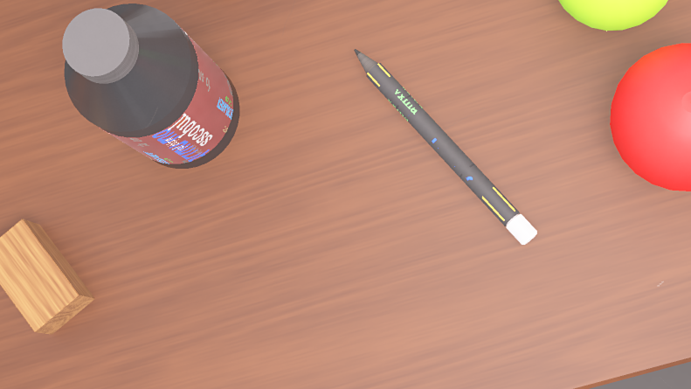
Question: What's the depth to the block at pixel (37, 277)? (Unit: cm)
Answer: ~65.8 centimetres

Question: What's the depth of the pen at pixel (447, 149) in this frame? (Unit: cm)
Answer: ~65.1 centimetres

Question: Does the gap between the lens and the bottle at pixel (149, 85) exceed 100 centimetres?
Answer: no

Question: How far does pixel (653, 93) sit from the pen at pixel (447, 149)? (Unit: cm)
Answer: ~11.1 centimetres

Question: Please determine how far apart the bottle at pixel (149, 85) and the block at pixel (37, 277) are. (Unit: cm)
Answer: ~14.4 centimetres

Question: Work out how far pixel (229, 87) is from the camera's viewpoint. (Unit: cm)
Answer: ~66.3 centimetres

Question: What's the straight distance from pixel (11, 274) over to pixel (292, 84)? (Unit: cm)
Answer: ~17.5 centimetres

